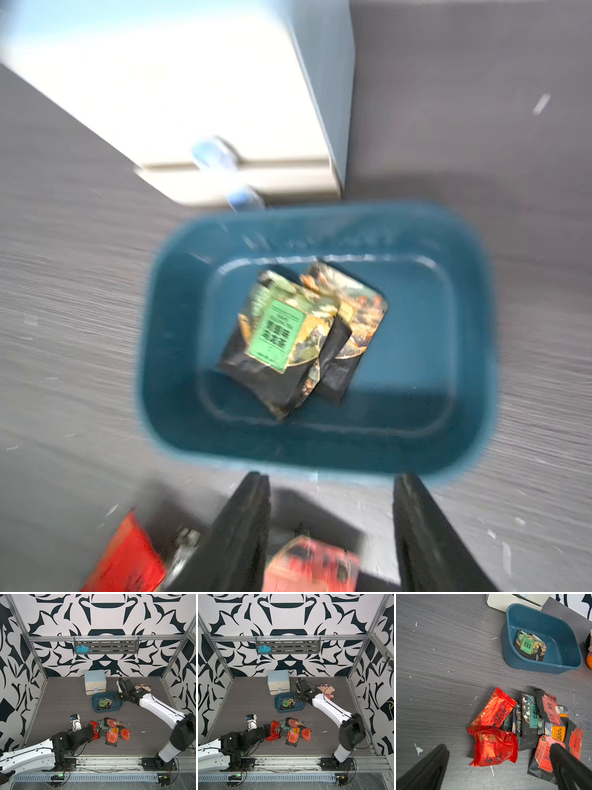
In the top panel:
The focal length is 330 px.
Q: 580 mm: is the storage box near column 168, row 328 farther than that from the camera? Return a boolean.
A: false
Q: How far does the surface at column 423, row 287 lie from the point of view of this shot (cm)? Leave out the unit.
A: 25.4
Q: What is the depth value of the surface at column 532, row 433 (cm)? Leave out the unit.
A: 21.5
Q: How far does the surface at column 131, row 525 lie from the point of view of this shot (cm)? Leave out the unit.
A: 27.9
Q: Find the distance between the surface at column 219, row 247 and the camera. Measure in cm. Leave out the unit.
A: 28.5
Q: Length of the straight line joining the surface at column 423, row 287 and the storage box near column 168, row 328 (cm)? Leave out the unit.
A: 20.3
